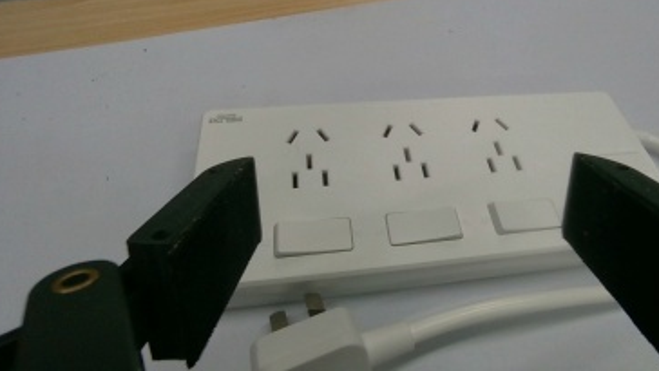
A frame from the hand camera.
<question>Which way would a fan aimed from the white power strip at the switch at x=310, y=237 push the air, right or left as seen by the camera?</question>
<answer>left</answer>
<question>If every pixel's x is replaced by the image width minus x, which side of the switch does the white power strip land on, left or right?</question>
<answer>left</answer>
